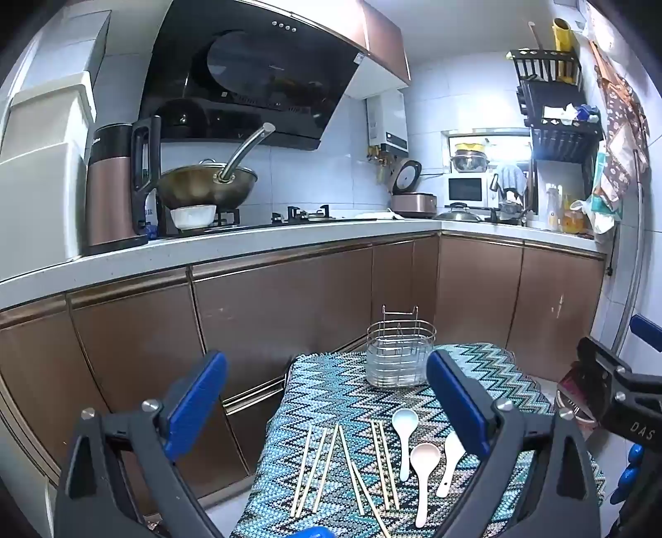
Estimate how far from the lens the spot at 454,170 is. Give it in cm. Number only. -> 155
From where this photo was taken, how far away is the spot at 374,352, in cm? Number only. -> 51
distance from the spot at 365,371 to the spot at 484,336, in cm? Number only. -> 92
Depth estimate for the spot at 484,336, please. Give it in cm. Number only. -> 111
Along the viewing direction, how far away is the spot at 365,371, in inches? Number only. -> 21
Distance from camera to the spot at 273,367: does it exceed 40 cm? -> Yes.
